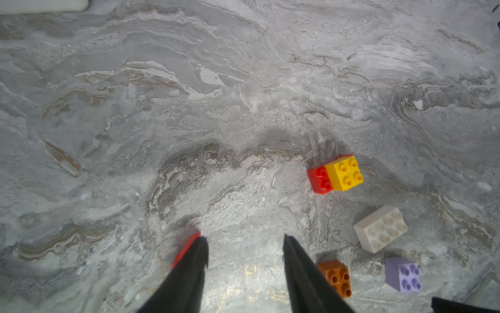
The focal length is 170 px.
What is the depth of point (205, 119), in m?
0.226
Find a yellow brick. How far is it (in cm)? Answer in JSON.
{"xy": [342, 170], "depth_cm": 21.6}
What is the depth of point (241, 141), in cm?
23.1
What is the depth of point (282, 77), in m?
0.257
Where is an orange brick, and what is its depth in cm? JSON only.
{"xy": [334, 270], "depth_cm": 21.3}
